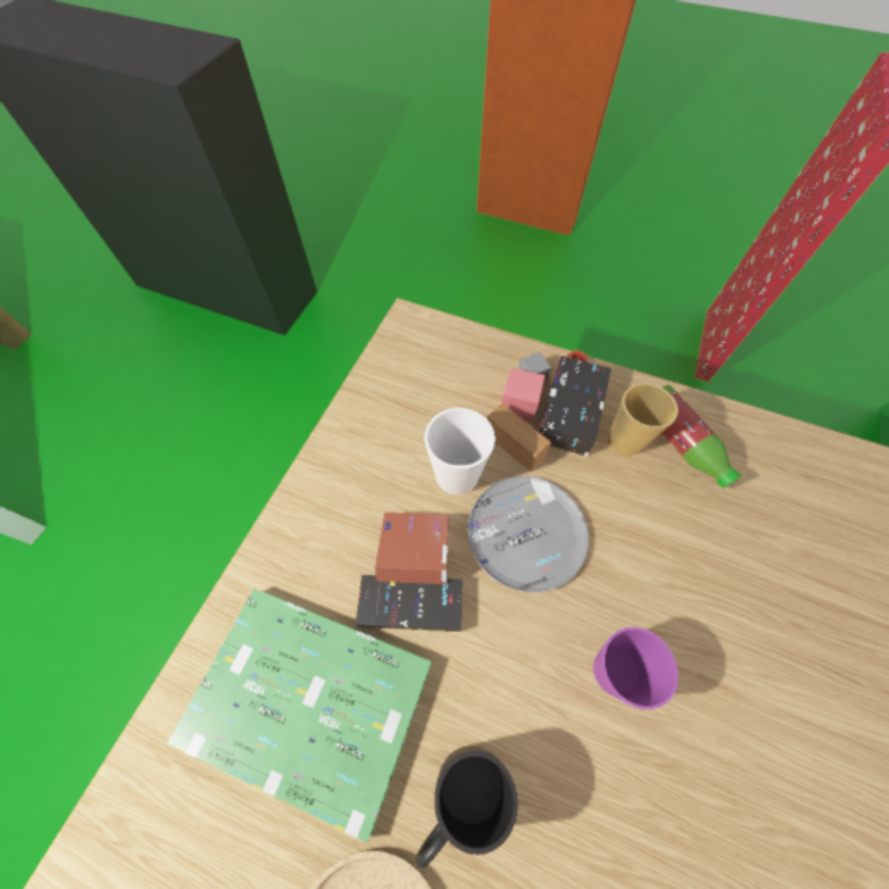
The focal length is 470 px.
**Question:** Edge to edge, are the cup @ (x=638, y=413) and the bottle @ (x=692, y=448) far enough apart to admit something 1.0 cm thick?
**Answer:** Yes

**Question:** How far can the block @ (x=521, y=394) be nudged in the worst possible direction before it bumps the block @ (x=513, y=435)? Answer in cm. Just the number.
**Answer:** 1.2

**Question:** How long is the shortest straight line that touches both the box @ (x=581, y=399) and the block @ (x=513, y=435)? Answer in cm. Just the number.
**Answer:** 1.2

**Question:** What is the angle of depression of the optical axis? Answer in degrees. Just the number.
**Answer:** 61

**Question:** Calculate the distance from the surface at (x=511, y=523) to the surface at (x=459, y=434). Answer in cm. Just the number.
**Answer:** 14.3

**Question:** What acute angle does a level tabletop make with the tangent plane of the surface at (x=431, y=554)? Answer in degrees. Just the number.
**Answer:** 18

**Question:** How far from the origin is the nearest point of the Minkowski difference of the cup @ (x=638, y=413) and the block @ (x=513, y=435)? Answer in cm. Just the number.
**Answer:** 9.7

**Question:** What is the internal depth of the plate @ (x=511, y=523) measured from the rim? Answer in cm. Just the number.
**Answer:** 0.9

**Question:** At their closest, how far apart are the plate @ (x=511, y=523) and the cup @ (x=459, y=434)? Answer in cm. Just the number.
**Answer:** 1.6

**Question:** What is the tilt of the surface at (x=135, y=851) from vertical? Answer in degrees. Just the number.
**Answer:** 90

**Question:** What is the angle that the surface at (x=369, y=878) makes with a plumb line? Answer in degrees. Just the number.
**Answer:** 88

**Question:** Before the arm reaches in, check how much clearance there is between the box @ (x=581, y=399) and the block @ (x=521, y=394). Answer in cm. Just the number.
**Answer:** 1.3

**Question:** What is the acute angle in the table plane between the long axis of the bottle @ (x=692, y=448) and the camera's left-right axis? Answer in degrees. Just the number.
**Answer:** 62

